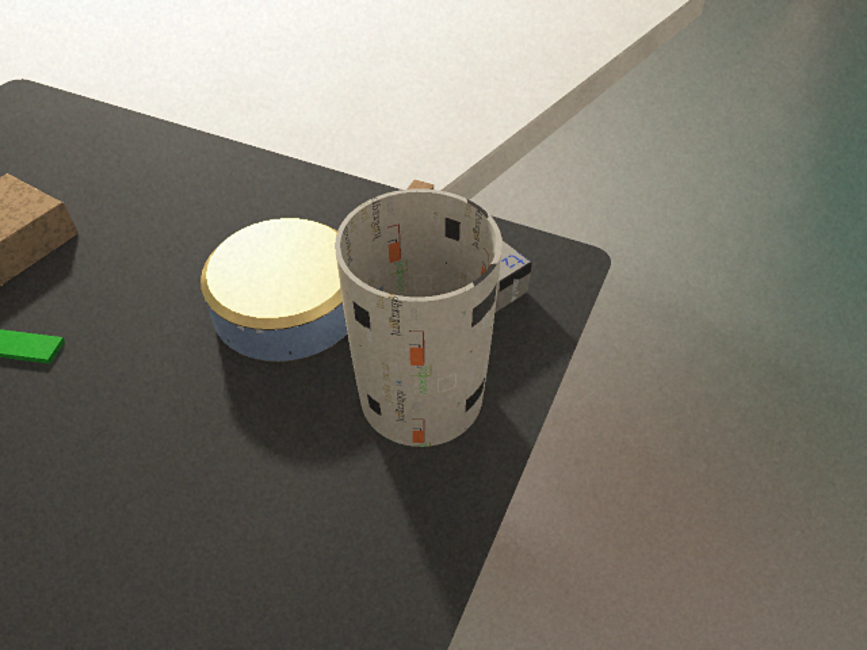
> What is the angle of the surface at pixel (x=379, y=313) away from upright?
0°
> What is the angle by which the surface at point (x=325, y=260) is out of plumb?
90°
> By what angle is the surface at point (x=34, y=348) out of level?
0°
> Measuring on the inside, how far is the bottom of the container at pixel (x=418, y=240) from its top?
10.3 cm
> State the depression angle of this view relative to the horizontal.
49°
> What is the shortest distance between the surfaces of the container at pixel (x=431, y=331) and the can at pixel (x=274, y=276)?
2.2 cm
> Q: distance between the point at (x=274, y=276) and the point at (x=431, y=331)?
13.0 cm
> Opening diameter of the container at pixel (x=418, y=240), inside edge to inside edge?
6.3 cm
